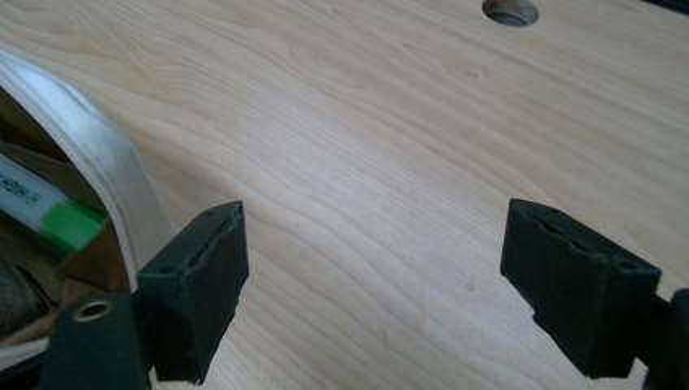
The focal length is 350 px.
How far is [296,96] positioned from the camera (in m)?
0.26

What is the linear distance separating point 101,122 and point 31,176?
0.402 feet

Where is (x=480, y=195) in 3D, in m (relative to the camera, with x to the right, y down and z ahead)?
(0.083, 0.001, 0.215)

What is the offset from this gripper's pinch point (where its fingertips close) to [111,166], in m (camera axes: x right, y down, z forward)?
(-0.089, -0.016, 0.008)

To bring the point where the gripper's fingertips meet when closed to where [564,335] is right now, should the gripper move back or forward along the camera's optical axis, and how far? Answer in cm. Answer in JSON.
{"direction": "back", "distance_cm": 4.1}

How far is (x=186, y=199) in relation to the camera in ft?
0.70

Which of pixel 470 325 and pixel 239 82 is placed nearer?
pixel 470 325

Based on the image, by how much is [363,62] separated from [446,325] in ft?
0.65

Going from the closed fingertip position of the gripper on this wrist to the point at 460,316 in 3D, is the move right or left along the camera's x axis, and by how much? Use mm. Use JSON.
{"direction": "right", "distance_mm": 50}

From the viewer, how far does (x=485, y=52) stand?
0.926 feet

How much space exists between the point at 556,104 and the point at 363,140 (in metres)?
0.14

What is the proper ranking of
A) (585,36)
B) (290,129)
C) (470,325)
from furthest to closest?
1. (585,36)
2. (290,129)
3. (470,325)

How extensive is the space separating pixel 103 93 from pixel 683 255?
0.39m

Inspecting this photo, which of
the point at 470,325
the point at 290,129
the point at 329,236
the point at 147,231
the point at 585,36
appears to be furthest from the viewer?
the point at 585,36

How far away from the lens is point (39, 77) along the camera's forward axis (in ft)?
0.39

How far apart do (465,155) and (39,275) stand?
254 mm

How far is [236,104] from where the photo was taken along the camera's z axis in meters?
0.25

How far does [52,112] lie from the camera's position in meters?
0.11

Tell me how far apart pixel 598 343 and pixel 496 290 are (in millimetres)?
128

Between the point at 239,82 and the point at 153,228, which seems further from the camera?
the point at 239,82

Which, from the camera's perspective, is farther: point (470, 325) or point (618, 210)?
point (618, 210)

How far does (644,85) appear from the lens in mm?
263

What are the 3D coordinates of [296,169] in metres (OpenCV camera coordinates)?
(-0.030, -0.016, 0.224)

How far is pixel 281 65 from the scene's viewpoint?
27.4 cm

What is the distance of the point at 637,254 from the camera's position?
7.69 inches

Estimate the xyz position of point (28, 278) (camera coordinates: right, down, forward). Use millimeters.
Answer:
(-167, 45, 186)

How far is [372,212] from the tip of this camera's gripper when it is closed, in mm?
97
